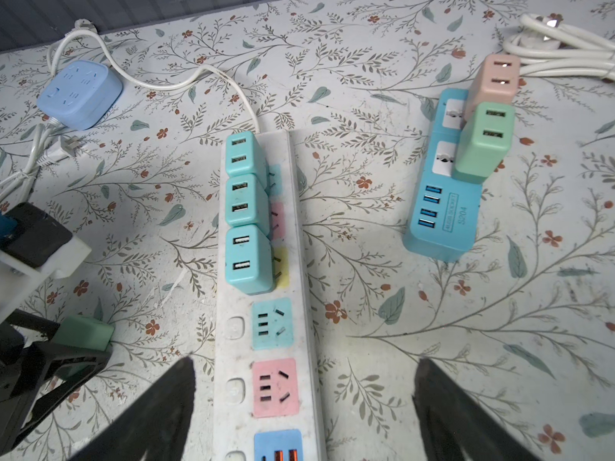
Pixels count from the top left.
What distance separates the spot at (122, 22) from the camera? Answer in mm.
The camera is 490 millimeters from the spot at (122, 22).
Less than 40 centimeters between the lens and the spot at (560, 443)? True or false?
True
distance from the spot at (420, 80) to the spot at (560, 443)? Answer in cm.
The distance is about 33.1 centimeters.
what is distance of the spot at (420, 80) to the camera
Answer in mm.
About 308 millimeters.
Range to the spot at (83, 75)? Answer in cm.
About 37.3 centimeters.
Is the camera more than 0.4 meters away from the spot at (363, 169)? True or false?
False
